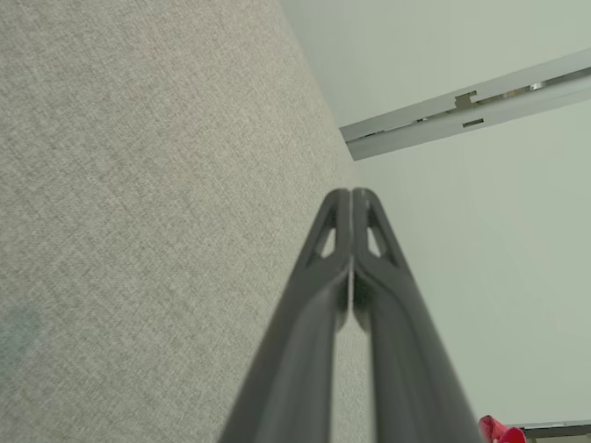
Depth reading at point 28,39? Measure in cm.

16.3cm

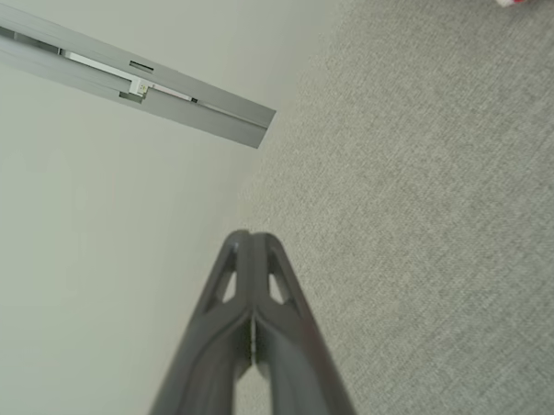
Depth reading at point 485,225? Measure in cm.

17.3cm

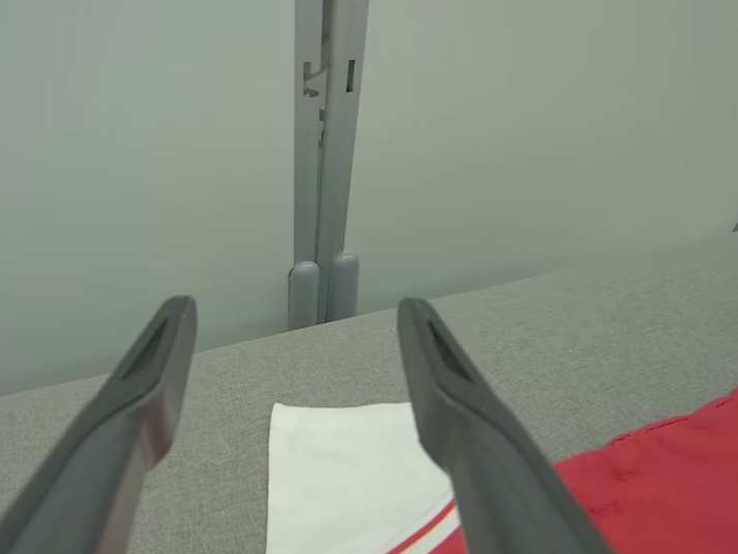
Depth reading at point 223,3? Measure in cm.

46.4cm

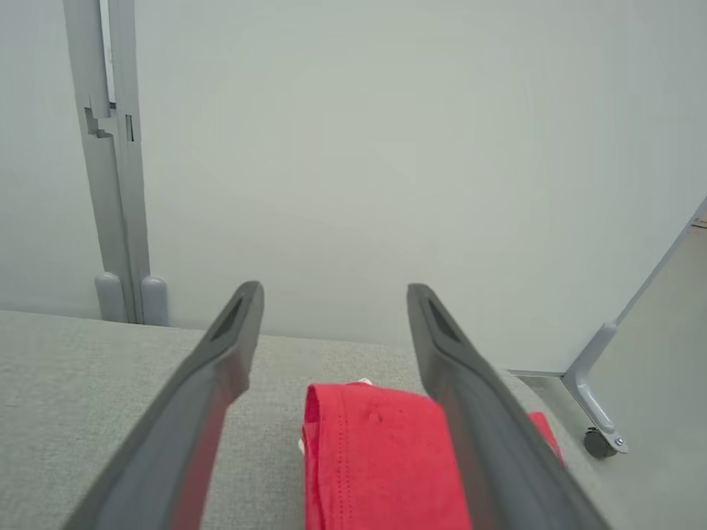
Depth reading at point 537,132? Measure in cm.

58.6cm

